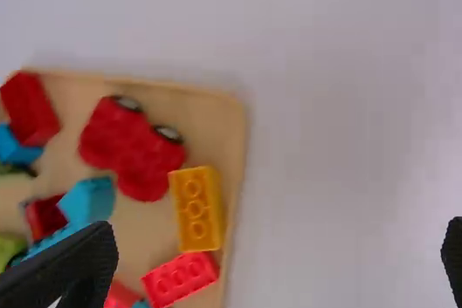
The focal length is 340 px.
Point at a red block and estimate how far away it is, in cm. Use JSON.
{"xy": [30, 107], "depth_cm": 31.6}
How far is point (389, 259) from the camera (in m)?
0.25
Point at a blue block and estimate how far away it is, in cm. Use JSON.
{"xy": [12, 146], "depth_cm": 31.1}
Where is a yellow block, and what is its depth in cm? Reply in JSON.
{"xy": [197, 208], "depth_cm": 26.8}
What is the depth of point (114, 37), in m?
0.32
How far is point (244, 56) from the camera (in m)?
0.29
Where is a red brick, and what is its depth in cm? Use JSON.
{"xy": [180, 278], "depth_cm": 27.9}
